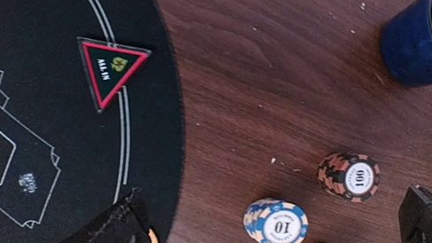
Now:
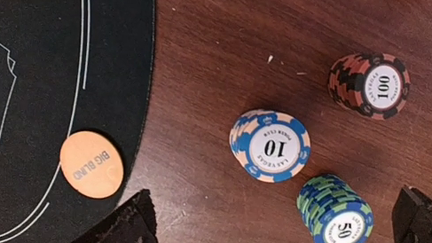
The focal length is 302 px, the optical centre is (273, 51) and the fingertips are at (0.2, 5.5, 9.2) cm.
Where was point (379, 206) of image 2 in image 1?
out of view
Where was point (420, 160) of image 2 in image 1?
[393, 227]
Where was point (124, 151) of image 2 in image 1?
[159, 233]
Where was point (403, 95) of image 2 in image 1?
[375, 182]
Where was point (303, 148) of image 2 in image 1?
[303, 226]
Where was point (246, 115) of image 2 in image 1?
[257, 204]
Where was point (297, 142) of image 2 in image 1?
[298, 222]
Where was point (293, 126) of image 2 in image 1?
[294, 211]
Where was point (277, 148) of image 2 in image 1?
[284, 227]
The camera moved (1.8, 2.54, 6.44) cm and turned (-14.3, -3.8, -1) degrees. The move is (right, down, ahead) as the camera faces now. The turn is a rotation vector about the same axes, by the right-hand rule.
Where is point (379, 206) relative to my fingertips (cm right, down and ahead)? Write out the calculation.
Match in image 1: out of view, so can't triangulate
Depth by eye ≈ 21.4 cm
Right of the camera ≈ 8.7 cm
Down from the camera ≈ 12.7 cm
Offset = (right, down, depth) - fingertips = (8.7, 12.7, 21.4) - (0.2, 5.5, 9.2) = (8.5, 7.2, 12.2) cm
Between the fingers? no
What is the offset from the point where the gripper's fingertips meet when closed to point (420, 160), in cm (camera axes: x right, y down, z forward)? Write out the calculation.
Match in image 1: (393, 227)
Lens distortion: too large to triangulate
Depth by eye ≈ 22.2 cm
Right of the camera ≈ 12.4 cm
Down from the camera ≈ 9.2 cm
Offset = (right, down, depth) - fingertips = (12.4, 9.2, 22.2) - (0.2, 5.5, 9.2) = (12.2, 3.7, 13.0) cm
Between the fingers? no
